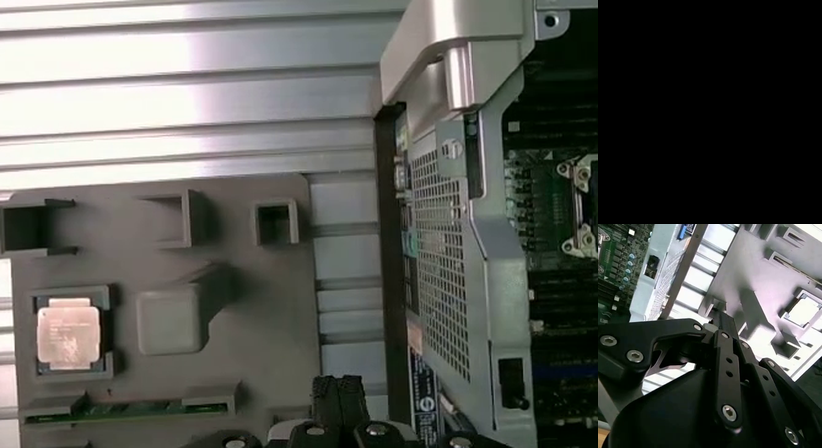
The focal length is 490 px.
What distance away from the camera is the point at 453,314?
9.37 inches

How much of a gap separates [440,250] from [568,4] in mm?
126

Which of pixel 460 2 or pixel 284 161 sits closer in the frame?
pixel 460 2

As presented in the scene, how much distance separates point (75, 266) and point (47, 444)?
0.13m

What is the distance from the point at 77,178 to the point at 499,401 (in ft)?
1.03

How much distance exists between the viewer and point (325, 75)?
0.36 meters

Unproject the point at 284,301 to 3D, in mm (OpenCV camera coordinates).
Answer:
(-10, 56, 356)

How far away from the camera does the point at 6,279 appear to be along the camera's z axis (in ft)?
1.18

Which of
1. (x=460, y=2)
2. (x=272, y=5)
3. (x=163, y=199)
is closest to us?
(x=460, y=2)

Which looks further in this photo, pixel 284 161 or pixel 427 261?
pixel 284 161

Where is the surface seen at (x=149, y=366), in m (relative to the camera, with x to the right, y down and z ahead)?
(-0.108, 0.102, 0.355)

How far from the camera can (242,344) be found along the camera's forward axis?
0.35 m

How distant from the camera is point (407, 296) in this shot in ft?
1.10

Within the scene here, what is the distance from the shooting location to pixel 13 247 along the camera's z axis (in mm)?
323

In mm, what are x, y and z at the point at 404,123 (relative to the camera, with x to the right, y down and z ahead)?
(69, -66, 315)

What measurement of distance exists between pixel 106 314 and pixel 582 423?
30.9cm

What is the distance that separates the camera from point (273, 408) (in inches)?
14.01

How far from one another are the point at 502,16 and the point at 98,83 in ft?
0.94

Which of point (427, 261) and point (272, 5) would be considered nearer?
point (427, 261)

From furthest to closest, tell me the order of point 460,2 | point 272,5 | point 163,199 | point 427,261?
point 272,5 → point 163,199 → point 427,261 → point 460,2

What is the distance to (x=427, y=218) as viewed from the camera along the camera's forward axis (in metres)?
0.27

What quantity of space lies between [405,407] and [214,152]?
229mm

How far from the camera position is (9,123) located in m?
0.36
